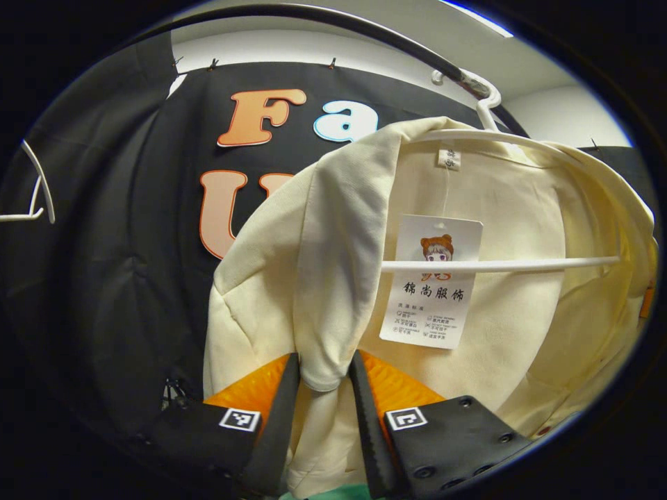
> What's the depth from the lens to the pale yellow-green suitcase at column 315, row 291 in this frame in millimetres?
I can't tell, because I don't see any pale yellow-green suitcase.
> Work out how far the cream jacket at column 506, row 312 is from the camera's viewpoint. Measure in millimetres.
111 mm or so.
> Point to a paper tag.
column 433, row 291
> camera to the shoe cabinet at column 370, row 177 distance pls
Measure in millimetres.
I can't spot any shoe cabinet.
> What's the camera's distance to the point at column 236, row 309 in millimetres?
Roughly 128 mm from the viewpoint.
